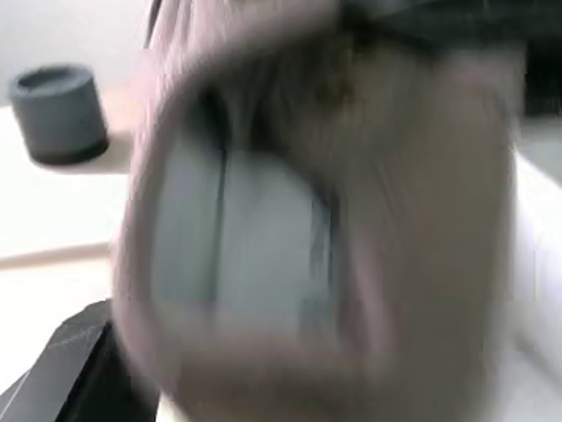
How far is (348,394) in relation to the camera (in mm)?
76

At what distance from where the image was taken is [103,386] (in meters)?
0.07

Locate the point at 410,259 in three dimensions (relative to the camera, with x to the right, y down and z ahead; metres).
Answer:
(0.018, 0.007, 0.086)

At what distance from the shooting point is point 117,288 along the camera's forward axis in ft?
0.24

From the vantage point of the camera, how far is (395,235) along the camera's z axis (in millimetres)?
89

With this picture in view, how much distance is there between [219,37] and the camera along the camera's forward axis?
0.08m

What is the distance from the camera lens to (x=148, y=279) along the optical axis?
0.07 metres

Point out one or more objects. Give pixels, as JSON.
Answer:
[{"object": "shoe", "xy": [318, 293]}]

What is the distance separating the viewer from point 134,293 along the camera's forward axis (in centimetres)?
6.9

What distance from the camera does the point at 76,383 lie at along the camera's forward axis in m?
0.07
